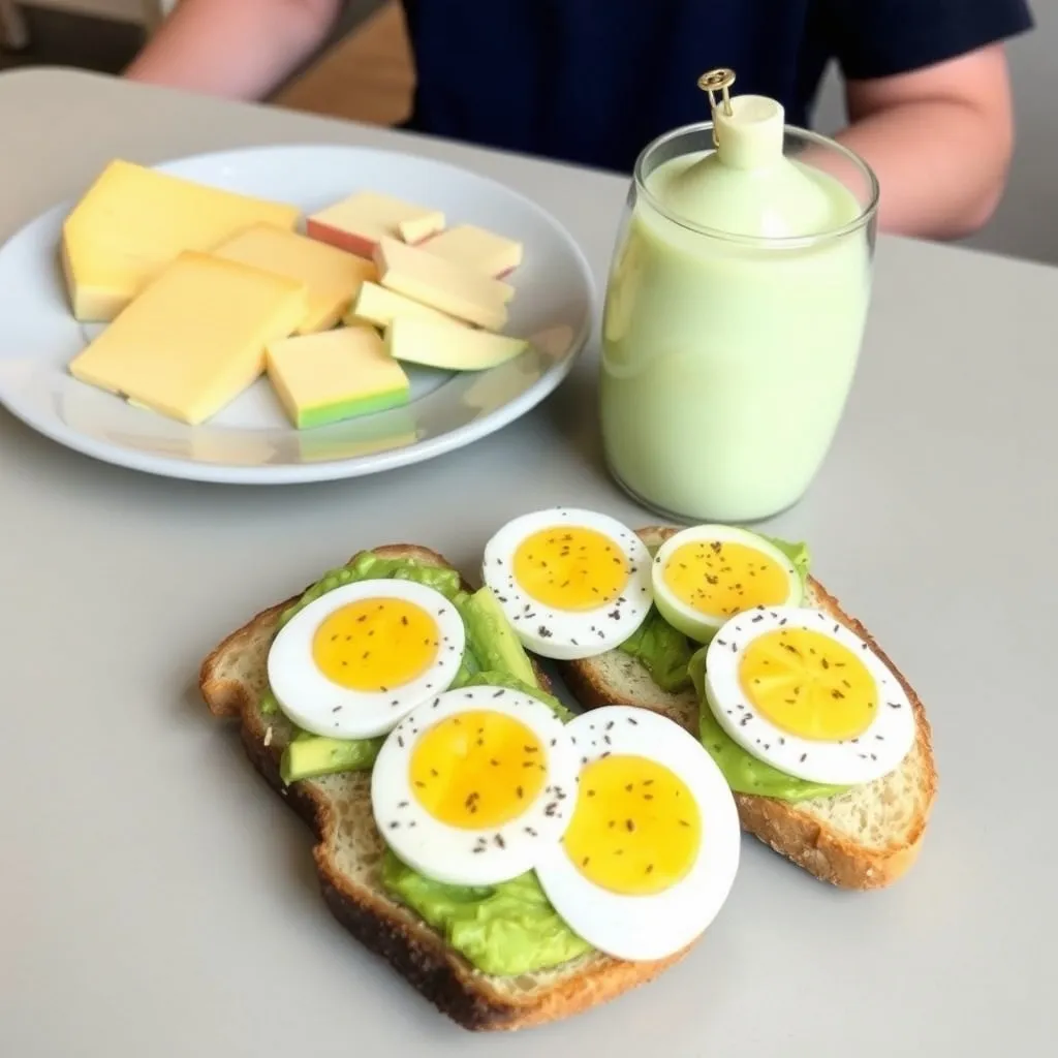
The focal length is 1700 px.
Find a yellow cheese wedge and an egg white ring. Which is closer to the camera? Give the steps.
Yellow cheese wedge: at (192, 337), depth: about 54.3 cm
Egg white ring: at (687, 894), depth: about 38.8 cm
Compare the depths: 38.8 < 54.3
Answer: egg white ring
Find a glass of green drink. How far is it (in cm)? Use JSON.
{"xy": [734, 312], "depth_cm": 46.1}
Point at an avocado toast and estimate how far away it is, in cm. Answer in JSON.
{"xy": [352, 853], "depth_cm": 41.0}
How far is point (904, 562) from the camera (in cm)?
50.7
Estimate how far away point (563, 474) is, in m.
0.54
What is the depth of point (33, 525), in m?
0.51
